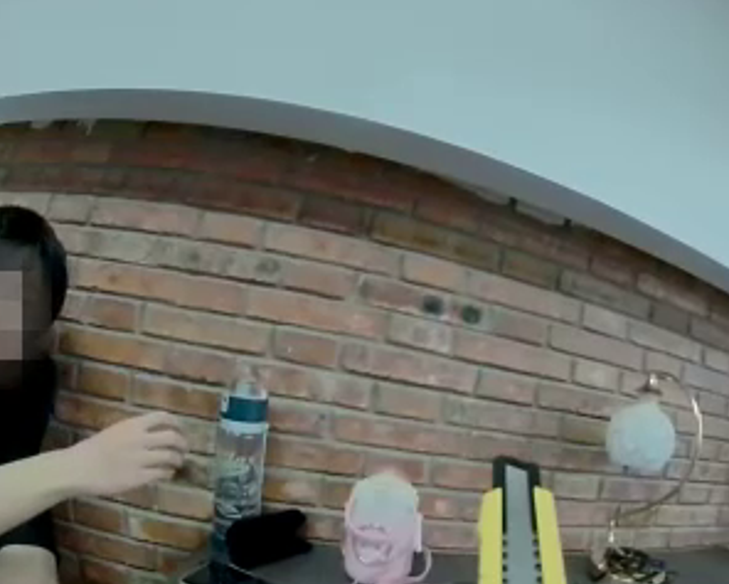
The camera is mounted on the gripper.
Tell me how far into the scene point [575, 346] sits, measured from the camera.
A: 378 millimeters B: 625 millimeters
B
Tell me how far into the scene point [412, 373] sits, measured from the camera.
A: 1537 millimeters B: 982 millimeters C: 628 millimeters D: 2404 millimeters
C
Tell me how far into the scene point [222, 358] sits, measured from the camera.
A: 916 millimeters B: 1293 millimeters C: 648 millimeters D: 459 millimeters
C
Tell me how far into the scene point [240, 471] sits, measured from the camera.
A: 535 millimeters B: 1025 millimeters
A
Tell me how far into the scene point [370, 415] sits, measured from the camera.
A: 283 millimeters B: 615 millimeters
B
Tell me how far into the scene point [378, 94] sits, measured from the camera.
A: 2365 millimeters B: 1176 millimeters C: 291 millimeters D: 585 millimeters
D
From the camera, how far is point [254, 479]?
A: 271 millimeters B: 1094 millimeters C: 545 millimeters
C
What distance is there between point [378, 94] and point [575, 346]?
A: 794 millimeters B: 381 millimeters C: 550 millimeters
C
